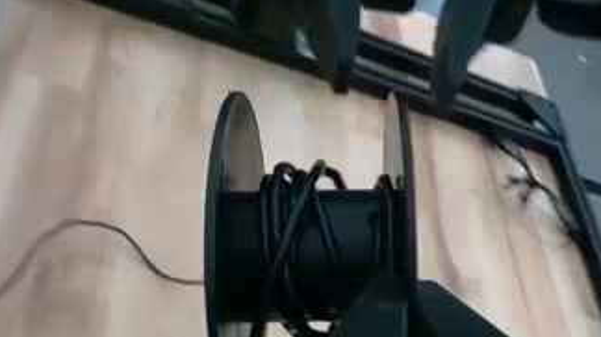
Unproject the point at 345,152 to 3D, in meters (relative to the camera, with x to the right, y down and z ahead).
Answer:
(0.042, -0.013, 0.534)

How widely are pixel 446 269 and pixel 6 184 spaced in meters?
0.336

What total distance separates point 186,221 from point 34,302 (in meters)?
0.110

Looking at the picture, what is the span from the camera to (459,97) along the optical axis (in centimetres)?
65.0

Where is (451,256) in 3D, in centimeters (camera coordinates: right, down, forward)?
(13.3, 7.7, 51.2)

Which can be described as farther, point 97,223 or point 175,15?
point 175,15

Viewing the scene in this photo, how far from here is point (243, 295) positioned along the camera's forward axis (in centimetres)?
11.7

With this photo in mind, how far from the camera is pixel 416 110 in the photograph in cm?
61.4

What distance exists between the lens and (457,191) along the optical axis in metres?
0.567

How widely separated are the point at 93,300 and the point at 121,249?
0.129 ft

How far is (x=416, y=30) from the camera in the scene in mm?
701

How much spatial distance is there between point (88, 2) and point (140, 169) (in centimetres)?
16.5

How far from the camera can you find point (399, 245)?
0.357 feet

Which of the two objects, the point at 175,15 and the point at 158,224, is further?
the point at 175,15

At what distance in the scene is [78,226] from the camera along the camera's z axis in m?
0.389

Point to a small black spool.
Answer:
(303, 263)

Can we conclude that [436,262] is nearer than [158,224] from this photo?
No

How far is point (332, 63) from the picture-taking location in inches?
5.82
